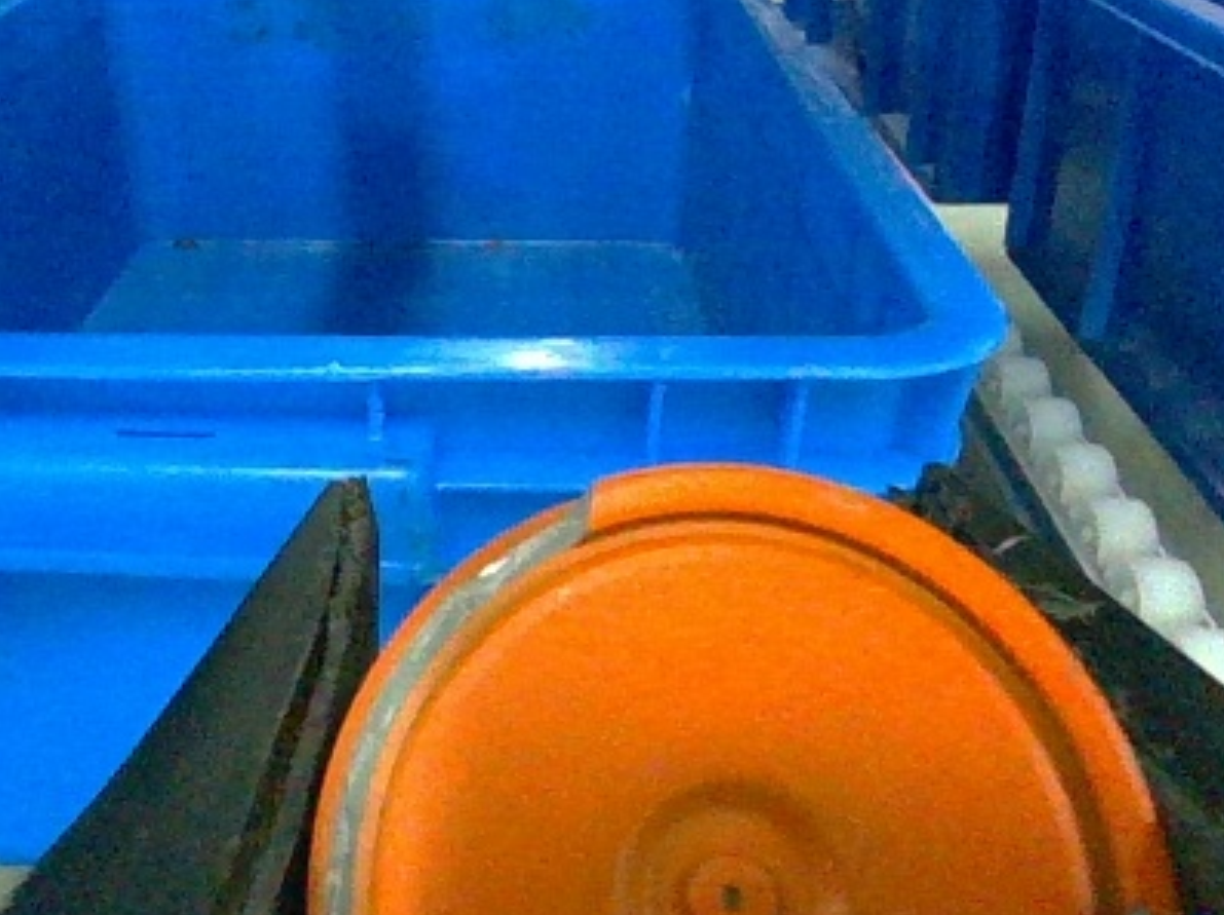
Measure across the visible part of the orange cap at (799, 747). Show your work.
Real size ≈ 4.2 cm
Edge pixels: (337, 747), (1126, 747)
Size in the image = 1126 - 337 = 789 px
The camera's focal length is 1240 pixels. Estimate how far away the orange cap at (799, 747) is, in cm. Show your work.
Depth = focal length · real size / size in the image = 1240 · 4.2 / 789 = 6.6 cm
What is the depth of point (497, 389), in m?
0.228
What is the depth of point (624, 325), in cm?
58.3
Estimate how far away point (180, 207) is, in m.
0.659
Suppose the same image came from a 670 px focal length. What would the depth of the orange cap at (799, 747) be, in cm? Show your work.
Depth = focal length · real size / size in the image = 670 · 4.2 / 789 = 3.6 cm
